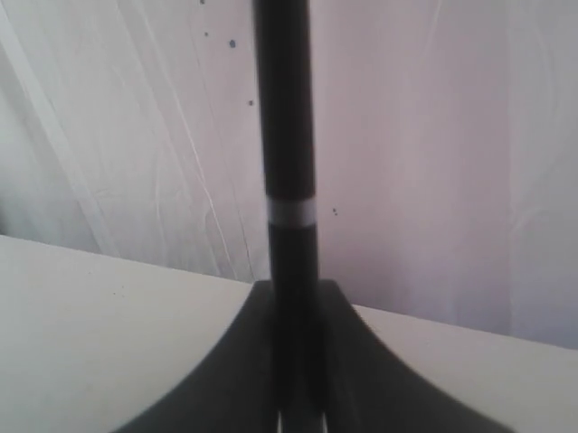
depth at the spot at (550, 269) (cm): 53.0
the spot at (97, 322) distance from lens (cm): 65.8
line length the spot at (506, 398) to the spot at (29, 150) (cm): 99.5
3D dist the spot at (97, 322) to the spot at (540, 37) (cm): 65.1
